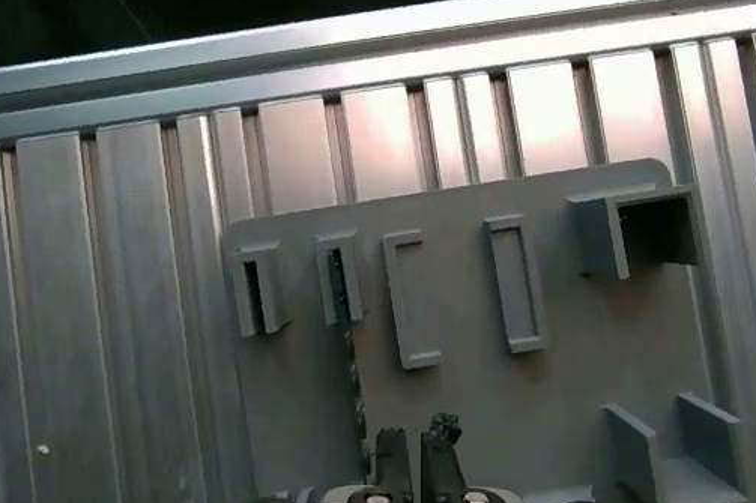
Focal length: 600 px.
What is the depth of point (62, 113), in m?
0.28
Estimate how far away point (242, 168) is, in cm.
27.9
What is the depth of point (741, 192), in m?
0.28
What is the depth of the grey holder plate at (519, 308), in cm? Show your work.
True size: about 20.7 cm
Opposite edges: (247, 401), (698, 333)
Apparent size = sqrt((698 - 247)^2 + (401 - 333)^2) = 456 px
Depth = focal length * true size / apparent size = 600 * 20.7 / 456 = 27.2 cm
